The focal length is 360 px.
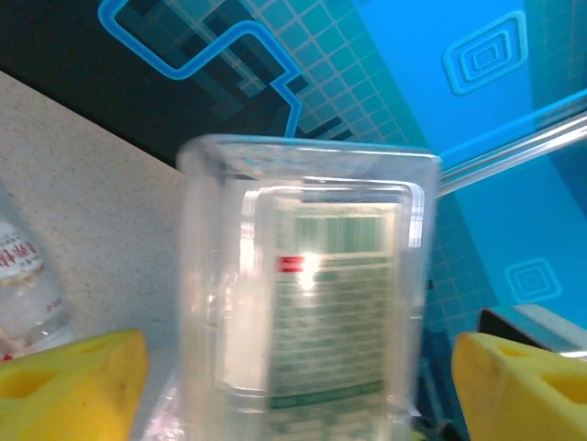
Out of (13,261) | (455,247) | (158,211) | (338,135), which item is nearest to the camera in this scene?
(13,261)

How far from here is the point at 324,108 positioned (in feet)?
1.97

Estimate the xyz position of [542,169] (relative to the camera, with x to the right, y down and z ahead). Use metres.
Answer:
(0.498, -0.101, 0.707)

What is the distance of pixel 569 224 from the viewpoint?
651mm

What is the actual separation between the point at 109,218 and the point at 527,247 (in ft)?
2.40

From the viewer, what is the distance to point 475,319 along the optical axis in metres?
0.69

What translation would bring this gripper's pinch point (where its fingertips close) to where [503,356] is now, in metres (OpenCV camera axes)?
(0.043, -0.005, -0.018)

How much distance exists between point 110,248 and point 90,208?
0.06 meters

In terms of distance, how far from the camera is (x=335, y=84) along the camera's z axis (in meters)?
0.56

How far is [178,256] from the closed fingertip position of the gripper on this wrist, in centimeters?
53.2

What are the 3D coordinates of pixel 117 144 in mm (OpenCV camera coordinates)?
(-281, -120, 567)

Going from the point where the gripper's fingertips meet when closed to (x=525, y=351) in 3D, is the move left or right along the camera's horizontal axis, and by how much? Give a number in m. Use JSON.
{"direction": "right", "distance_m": 0.050}

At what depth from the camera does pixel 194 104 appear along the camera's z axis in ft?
1.80

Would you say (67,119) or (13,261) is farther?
(67,119)

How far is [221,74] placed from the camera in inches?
20.19

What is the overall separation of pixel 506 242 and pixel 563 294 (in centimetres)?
13.1

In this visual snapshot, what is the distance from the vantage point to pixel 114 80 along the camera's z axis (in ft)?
1.62

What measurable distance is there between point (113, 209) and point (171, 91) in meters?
0.19

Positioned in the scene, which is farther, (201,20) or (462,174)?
(462,174)

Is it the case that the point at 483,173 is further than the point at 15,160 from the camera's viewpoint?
Yes

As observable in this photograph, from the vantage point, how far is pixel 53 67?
18.17 inches

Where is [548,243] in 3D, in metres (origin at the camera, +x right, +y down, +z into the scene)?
(0.476, 0.043, 0.661)

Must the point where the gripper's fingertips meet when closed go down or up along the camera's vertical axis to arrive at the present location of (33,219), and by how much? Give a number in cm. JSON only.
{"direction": "up", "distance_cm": 3.5}

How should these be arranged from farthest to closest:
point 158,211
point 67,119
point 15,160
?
point 158,211 > point 67,119 > point 15,160

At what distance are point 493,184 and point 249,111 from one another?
1.761ft

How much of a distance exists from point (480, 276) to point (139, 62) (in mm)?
705

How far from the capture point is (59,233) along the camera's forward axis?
435 mm
